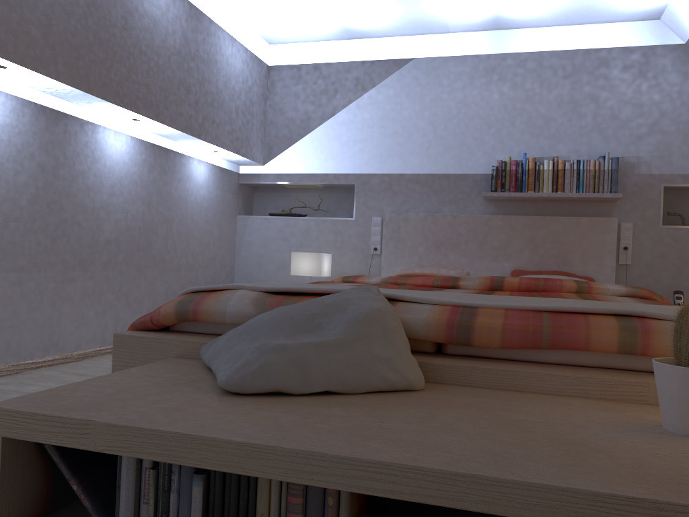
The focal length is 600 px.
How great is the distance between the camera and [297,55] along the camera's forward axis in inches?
193

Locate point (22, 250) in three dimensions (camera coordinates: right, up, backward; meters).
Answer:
(-1.55, 0.04, -2.87)

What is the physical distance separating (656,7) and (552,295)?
2.49 meters

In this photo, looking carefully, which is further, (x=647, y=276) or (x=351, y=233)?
(x=351, y=233)

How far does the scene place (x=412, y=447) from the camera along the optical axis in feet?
3.20

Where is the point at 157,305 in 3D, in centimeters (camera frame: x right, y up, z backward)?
(-124, -31, -397)

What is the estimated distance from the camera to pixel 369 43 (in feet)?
15.5

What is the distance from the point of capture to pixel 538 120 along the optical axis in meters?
4.35

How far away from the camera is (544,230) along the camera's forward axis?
4.23m

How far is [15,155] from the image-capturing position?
2.80 metres

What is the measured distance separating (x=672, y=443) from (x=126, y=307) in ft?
10.5

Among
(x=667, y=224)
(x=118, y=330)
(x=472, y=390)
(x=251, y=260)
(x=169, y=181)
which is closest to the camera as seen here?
(x=472, y=390)

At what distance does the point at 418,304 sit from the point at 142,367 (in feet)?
2.56

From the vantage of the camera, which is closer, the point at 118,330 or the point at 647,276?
the point at 118,330

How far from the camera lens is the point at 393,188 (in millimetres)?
4647

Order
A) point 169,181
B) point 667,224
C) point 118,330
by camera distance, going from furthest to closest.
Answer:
point 667,224 > point 169,181 > point 118,330

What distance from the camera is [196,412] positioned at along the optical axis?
1129mm

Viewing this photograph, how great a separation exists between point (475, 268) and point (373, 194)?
988 millimetres

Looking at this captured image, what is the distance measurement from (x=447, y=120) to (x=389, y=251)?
3.57 ft

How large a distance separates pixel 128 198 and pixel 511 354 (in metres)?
2.76

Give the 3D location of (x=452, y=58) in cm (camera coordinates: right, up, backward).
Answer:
(82, 152, -454)

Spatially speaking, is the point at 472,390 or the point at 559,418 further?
the point at 472,390

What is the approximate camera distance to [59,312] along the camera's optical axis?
3118 mm
